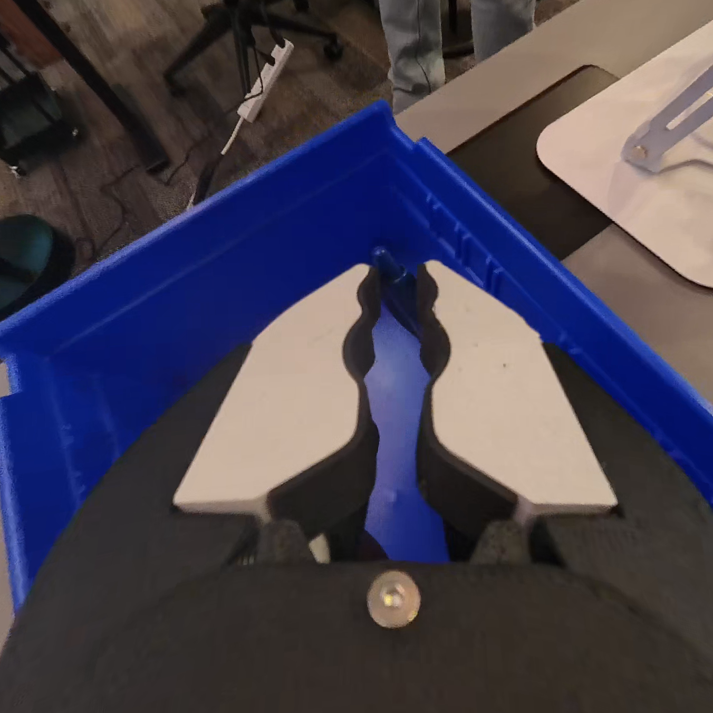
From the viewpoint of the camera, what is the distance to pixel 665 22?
0.959 feet

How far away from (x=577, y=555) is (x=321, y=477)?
0.038 meters

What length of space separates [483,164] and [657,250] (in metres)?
0.131

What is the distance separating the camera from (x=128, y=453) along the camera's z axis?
0.077 m

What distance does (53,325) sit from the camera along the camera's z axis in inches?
8.33

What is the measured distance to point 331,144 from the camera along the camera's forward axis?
19.9cm

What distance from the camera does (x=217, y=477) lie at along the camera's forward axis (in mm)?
71

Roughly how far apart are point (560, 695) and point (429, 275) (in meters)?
0.089

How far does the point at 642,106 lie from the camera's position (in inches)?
10.54

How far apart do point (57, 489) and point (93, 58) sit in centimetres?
235.3

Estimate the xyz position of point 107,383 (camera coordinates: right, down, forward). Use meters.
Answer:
(-0.131, 0.012, 0.246)

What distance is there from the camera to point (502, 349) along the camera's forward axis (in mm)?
90

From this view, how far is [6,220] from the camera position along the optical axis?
1.432 meters

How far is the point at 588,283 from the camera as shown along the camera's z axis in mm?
243

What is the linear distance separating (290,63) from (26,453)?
5.832 ft

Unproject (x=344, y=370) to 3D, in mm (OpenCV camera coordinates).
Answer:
(-2, 2, 88)

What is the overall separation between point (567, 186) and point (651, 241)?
0.066 m

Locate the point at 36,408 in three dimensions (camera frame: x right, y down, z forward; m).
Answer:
(-0.135, 0.020, 0.201)
